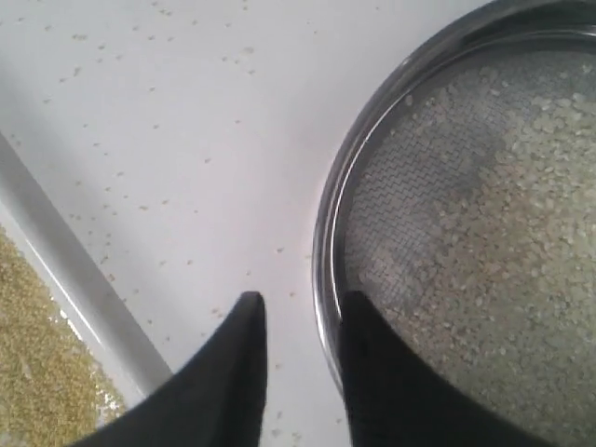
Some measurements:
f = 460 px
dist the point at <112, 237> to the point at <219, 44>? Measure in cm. approximately 10.2 centimeters
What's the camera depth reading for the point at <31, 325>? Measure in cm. approximately 21.2 centimeters
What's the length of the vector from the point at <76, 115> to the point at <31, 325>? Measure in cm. approximately 9.9 centimeters
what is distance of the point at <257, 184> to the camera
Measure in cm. approximately 21.0 centimeters
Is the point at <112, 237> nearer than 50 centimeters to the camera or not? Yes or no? yes
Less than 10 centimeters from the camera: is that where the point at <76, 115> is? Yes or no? no
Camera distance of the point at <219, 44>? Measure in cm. approximately 20.9 centimeters
